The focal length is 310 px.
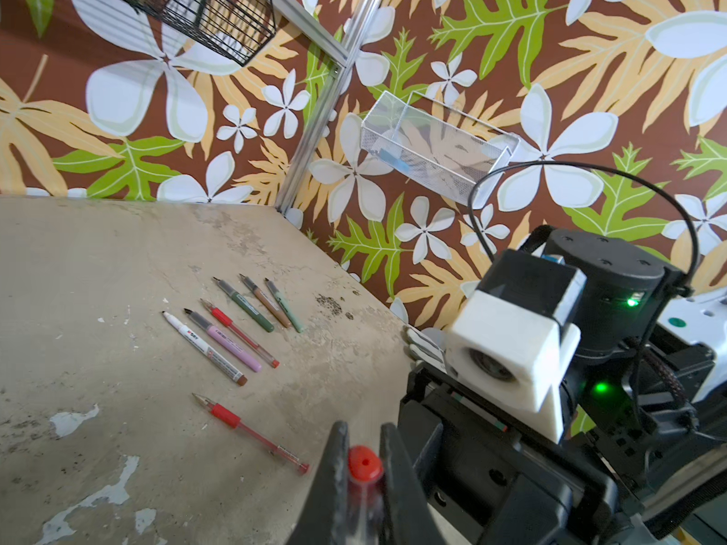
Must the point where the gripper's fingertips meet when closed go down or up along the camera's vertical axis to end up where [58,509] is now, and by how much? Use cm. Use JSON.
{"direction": "down", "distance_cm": 10.1}

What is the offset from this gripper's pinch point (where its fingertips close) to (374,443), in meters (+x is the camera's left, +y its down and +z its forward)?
(-0.013, 0.153, 0.293)

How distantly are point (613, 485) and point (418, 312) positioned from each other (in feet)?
2.045

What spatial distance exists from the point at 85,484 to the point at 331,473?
267 mm

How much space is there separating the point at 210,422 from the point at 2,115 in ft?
1.436

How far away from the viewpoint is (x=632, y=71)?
51.1cm

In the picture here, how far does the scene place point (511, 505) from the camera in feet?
0.401

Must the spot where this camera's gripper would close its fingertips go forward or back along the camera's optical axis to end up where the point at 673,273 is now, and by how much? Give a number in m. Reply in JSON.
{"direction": "forward", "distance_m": 0.075}

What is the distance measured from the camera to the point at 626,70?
0.514m

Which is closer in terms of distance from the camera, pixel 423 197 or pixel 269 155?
pixel 423 197

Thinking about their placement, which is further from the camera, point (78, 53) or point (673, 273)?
point (78, 53)

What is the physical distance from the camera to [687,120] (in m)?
0.490

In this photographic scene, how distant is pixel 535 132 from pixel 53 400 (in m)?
0.762

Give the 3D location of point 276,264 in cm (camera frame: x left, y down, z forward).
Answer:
(17.0, -1.5, 59.8)

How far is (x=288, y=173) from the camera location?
839mm

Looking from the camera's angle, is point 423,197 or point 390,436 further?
point 423,197

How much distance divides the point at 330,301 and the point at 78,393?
0.379 meters

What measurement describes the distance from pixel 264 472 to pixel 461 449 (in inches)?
8.85

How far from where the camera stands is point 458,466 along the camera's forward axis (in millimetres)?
154

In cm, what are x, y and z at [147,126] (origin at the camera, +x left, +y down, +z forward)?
(35.8, -22.7, 50.3)

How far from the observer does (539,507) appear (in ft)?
0.396

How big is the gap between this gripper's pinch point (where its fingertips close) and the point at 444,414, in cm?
7.6

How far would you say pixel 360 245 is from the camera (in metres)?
0.803

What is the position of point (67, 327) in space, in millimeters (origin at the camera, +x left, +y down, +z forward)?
(293, 51, 302)

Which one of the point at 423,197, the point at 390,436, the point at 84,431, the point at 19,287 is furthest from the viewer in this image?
the point at 423,197

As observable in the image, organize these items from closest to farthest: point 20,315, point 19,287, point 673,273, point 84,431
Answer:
point 673,273
point 84,431
point 20,315
point 19,287

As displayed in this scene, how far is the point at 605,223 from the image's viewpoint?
0.558m
